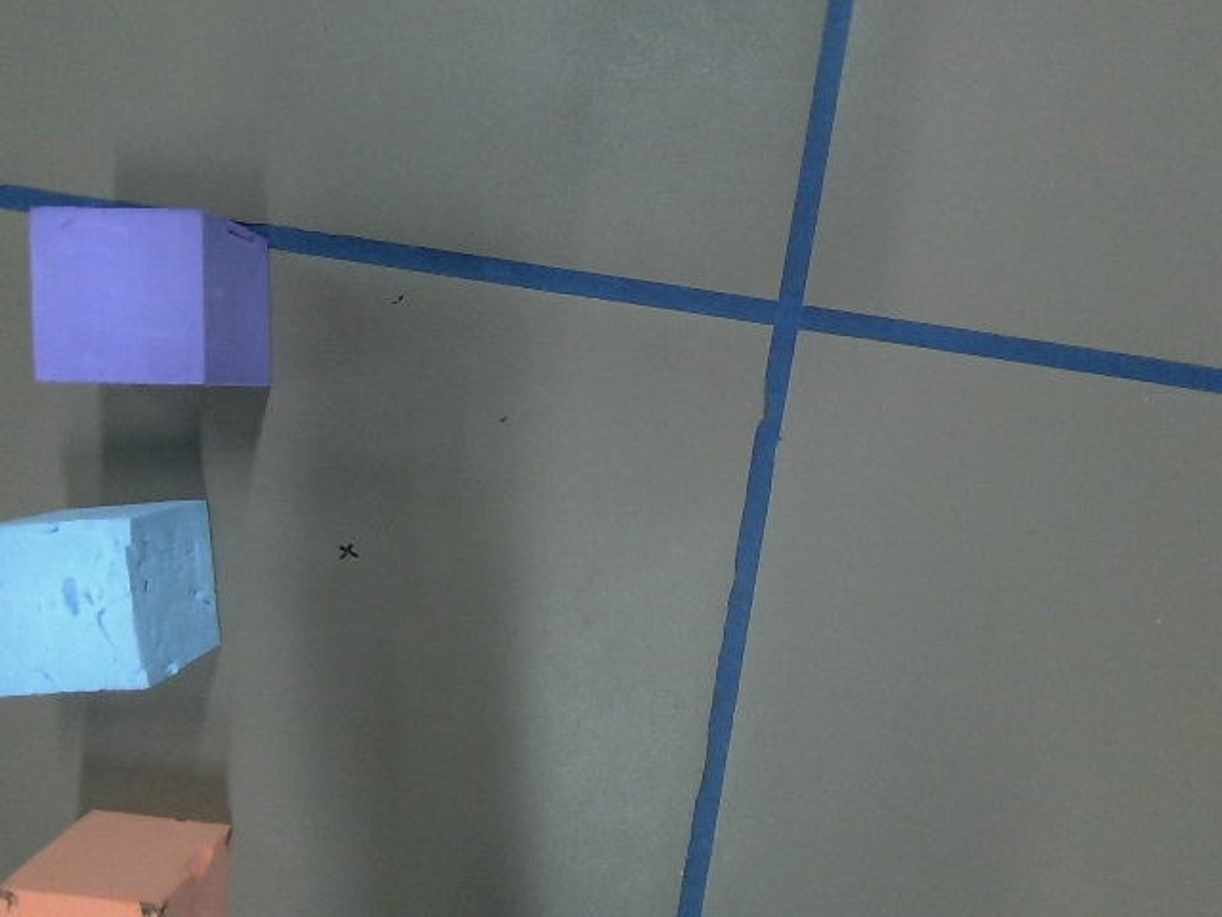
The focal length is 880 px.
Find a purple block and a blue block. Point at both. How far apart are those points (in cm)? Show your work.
Purple block: at (144, 297), depth ≈ 30.4 cm
Blue block: at (105, 597), depth ≈ 30.2 cm
Difference in the image plane ≈ 10.4 cm
Depth difference = 30.4 − 30.2 = 0.2 cm
Distance = √(difference in the image plane² + depth difference²) = √(10.4² + 0.2²) = 10.4 cm
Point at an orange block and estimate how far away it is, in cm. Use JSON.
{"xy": [117, 864], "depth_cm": 33.1}
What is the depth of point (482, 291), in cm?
36.4
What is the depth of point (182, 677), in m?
0.373
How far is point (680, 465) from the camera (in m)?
0.369
